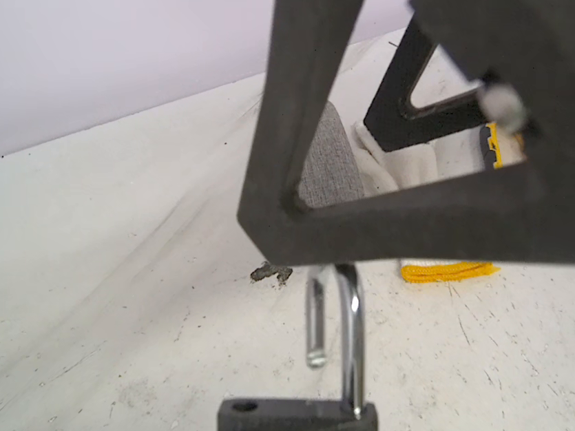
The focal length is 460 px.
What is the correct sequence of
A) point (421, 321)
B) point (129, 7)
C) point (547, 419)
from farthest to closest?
point (129, 7) > point (421, 321) > point (547, 419)

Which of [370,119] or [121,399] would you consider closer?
[370,119]

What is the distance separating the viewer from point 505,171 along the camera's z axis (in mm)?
66

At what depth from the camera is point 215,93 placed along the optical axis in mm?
544

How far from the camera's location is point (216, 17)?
21.12 inches

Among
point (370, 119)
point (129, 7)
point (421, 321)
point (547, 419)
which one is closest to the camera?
point (370, 119)

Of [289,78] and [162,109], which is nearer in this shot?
[289,78]

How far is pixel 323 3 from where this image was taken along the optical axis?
0.06 metres

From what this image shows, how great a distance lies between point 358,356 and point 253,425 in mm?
24

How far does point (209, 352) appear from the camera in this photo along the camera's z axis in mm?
312

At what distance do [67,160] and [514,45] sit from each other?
1.603 feet

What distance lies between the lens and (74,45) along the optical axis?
0.49 meters

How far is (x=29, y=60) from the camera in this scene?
1.558 feet

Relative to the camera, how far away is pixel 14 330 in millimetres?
336

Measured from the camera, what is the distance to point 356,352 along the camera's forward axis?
0.10 metres

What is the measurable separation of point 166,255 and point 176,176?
0.308 feet

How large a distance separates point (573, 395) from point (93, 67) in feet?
1.68

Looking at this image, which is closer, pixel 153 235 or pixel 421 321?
pixel 421 321

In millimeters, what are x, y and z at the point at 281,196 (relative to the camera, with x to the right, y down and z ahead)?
(-1, -3, 92)

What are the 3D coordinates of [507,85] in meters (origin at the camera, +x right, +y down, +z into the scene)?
(0.025, -0.014, 0.053)

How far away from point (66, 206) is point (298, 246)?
385 mm

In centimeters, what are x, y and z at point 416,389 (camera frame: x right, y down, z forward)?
(8.0, 10.1, 28.5)

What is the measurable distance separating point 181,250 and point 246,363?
0.11 meters
